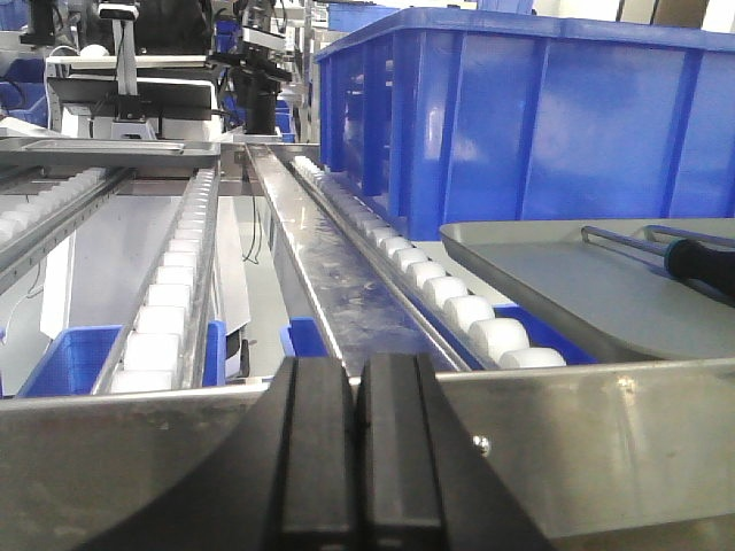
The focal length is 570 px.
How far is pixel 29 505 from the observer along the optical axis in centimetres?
15.0

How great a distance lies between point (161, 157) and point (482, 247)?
0.63 m

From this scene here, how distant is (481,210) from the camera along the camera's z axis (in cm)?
44.5

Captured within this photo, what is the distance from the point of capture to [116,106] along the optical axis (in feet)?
4.92

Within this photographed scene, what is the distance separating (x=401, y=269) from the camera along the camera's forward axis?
390 mm

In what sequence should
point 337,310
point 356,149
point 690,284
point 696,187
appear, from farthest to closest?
point 356,149 → point 696,187 → point 690,284 → point 337,310

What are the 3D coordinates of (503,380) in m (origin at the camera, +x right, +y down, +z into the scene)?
(0.045, 0.039, 0.172)

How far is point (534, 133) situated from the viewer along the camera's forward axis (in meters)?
0.43

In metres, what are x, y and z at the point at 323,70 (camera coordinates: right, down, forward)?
(-0.045, -0.250, 0.787)

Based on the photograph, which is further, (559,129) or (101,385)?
(559,129)

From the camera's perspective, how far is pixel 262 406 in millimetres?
92

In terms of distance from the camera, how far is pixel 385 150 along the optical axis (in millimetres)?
531

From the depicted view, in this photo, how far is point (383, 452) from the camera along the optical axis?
0.08 m

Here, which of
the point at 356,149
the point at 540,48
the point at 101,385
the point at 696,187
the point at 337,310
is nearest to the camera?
the point at 101,385

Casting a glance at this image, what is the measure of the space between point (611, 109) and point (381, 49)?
7.78 inches

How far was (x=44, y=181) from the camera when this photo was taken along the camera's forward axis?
839 mm

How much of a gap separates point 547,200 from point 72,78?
4.880 feet

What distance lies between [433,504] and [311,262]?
0.31 metres

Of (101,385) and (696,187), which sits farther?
(696,187)

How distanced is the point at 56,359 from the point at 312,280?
1.08m

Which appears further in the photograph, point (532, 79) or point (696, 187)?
point (696, 187)

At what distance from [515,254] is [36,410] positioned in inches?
13.09

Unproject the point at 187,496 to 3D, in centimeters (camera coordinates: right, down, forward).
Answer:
(-2.0, 3.0, 6.9)
